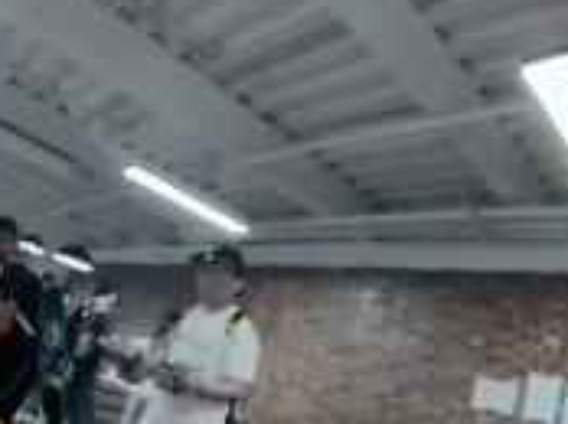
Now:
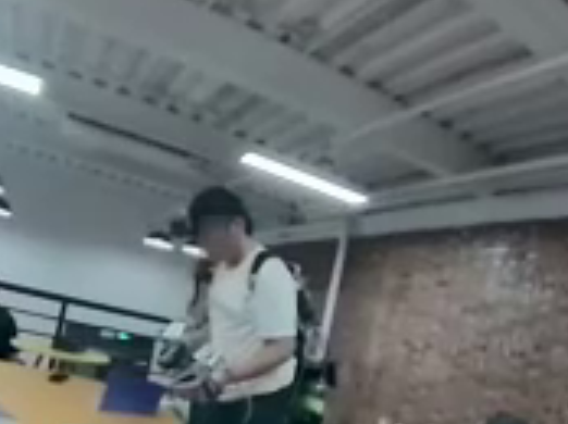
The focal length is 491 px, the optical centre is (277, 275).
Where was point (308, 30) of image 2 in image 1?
[210, 53]
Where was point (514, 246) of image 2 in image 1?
[383, 292]
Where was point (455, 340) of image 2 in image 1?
[318, 378]
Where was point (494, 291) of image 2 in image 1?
[360, 334]
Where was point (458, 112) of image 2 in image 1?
[345, 156]
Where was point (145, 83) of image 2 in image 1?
[37, 77]
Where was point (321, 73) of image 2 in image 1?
[217, 97]
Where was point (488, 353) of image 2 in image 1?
[349, 394]
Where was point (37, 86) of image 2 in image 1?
out of view
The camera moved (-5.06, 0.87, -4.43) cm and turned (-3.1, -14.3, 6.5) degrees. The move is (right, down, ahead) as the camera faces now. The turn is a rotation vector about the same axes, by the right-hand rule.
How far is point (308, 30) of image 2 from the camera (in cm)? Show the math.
In image 1: (210, 53)
Lens distortion: too large to triangulate
Depth ~ 280.6 cm
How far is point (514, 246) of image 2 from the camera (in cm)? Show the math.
In image 1: (383, 292)
Lens distortion: too large to triangulate
Depth ~ 361.6 cm
